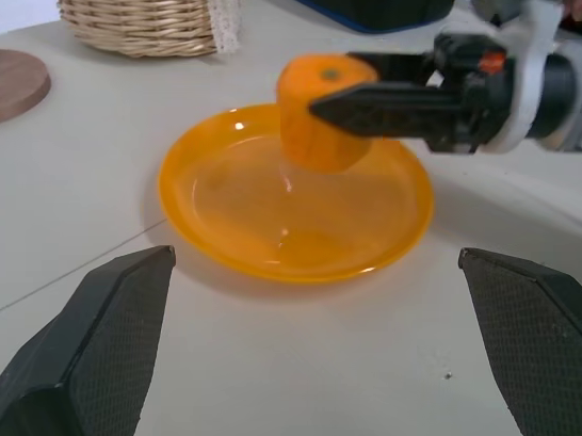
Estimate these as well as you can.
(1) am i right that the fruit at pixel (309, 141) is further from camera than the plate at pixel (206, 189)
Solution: Nope.
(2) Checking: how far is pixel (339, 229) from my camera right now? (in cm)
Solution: 27.8 cm.
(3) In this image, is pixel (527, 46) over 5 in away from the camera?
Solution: Yep.
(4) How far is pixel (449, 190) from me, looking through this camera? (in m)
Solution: 0.325 m.
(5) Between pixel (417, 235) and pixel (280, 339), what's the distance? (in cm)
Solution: 10.8 cm.
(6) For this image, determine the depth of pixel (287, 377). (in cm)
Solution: 20.6 cm.
